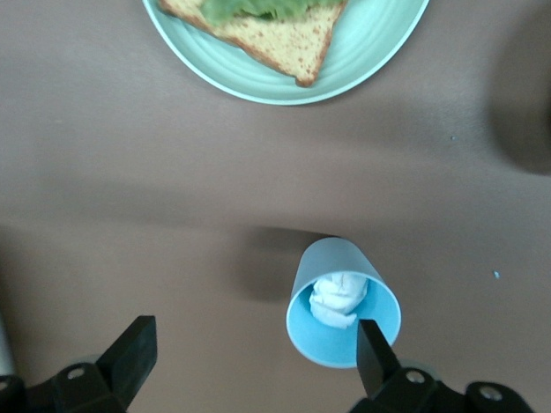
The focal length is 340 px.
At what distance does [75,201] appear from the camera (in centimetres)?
30.1

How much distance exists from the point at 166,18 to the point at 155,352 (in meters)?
0.214

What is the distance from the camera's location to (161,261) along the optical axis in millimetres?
315

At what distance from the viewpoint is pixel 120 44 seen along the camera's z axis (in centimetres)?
26.0

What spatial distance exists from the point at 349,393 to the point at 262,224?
0.207 m

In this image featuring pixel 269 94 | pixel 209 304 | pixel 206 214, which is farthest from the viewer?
pixel 209 304

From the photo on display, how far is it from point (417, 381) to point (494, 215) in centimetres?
23.9

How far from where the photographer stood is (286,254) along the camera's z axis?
12.10 inches

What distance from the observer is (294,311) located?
0.845 feet

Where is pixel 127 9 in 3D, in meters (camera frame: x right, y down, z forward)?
(-0.110, -0.146, 0.253)

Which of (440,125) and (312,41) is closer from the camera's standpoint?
(312,41)

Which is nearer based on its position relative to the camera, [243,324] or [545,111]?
[545,111]

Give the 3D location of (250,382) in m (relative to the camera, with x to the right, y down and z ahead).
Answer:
(-0.026, 0.184, 0.354)

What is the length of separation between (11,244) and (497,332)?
0.466m

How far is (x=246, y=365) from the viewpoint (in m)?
0.347

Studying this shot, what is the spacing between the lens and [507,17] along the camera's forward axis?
0.241 metres

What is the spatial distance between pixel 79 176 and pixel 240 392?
266mm

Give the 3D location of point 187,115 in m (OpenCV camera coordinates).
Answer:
(-0.071, -0.073, 0.274)

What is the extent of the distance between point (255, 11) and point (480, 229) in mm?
249

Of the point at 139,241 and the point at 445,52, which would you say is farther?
the point at 139,241

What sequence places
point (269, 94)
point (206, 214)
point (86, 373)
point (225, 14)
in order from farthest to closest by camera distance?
1. point (206, 214)
2. point (269, 94)
3. point (225, 14)
4. point (86, 373)

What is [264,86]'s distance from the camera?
251 mm

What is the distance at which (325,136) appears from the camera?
274 mm
